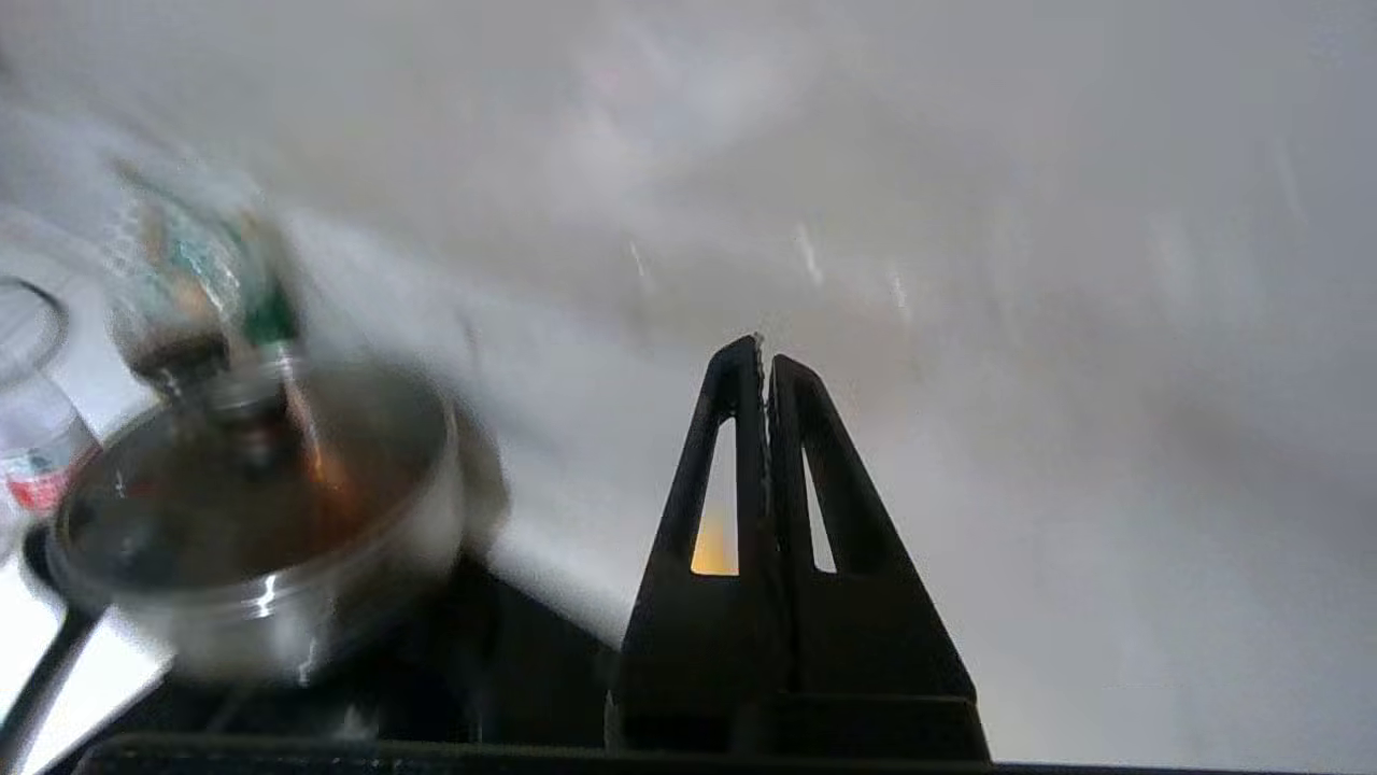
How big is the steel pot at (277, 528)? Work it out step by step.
True size: about 22.5 cm
Endpoints: (187, 401), (359, 644)
Size in pixels = sqrt((359 - 187)^2 + (644 - 401)^2) = 298 px
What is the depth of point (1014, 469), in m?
0.37
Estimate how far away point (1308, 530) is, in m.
0.32
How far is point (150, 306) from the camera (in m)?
0.64
